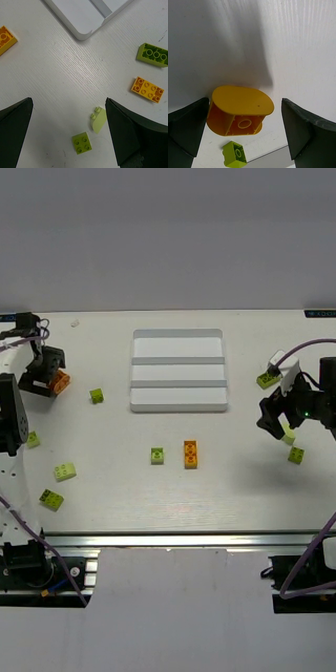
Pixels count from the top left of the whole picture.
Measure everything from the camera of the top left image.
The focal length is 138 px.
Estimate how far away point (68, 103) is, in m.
0.29
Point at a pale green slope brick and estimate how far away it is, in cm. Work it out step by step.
Position in the image: (98, 119)
Opposite edges: (92, 128), (103, 108)
Apparent size = √((103 − 92)² + (128 − 108)²) = 23 px
True size ≈ 4.4 cm
Distance = focal length × true size ÷ apparent size = 138 × 4.4 ÷ 23 = 26.4 cm
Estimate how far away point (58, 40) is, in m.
0.29
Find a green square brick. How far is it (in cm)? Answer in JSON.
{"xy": [81, 142], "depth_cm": 26.9}
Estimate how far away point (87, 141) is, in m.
0.27
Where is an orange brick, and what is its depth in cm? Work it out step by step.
Position in the image: (147, 89)
Opposite edges: (133, 83), (161, 97)
Apparent size = √((161 − 133)² + (97 − 83)²) = 31 px
True size ≈ 6.2 cm
Distance = focal length × true size ÷ apparent size = 138 × 6.2 ÷ 31 = 27.6 cm
